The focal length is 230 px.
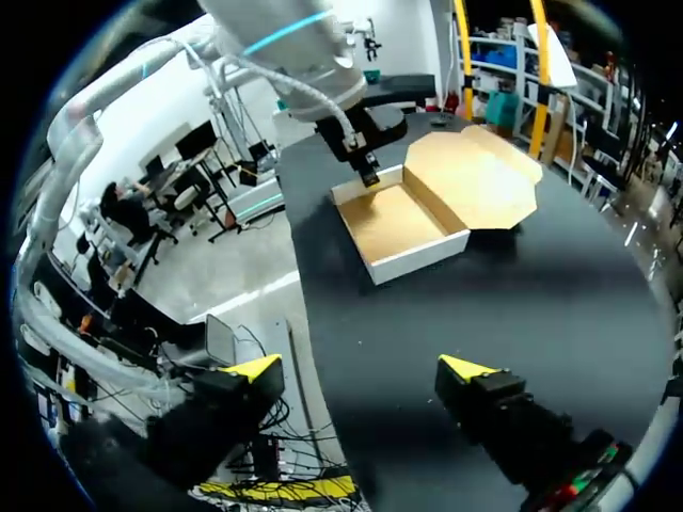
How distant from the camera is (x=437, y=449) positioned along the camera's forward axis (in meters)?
0.163

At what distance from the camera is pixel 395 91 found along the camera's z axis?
1.045 metres

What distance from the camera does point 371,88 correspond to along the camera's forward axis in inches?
50.64

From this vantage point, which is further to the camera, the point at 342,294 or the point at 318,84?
the point at 342,294

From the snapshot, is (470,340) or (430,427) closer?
(430,427)

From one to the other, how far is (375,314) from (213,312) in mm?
1432

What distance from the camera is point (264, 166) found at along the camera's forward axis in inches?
63.86

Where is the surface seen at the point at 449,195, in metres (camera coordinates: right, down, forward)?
(0.140, -0.118, 0.302)

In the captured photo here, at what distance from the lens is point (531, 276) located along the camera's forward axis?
24.8 centimetres

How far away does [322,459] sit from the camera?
666 mm

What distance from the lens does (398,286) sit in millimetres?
281

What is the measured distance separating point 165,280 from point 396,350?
2.396m

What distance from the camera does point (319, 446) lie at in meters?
0.712

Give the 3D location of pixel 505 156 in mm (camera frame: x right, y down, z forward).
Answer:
(249, -198, 276)

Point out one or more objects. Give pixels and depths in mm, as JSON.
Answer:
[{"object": "box", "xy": [396, 225], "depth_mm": 344}, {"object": "lid", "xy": [476, 181], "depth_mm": 287}]

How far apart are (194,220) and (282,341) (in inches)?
84.27

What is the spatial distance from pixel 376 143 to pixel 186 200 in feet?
7.225

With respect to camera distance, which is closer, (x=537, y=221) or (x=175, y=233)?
(x=537, y=221)
